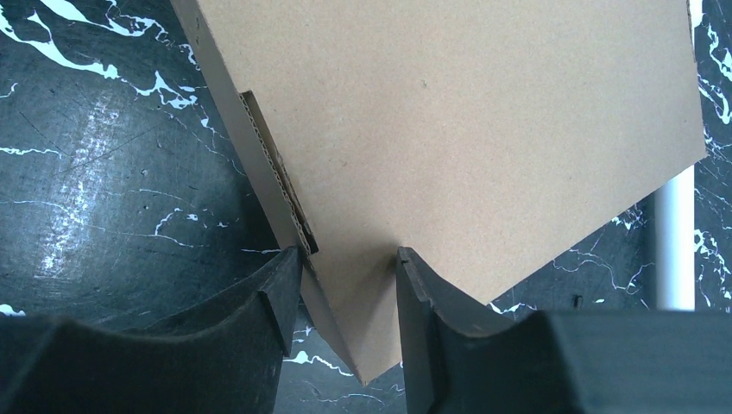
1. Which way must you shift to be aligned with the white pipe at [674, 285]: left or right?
right
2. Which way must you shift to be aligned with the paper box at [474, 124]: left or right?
right
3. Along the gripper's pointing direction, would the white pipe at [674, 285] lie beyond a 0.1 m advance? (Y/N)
N
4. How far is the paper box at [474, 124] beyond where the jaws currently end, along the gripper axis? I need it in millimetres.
46
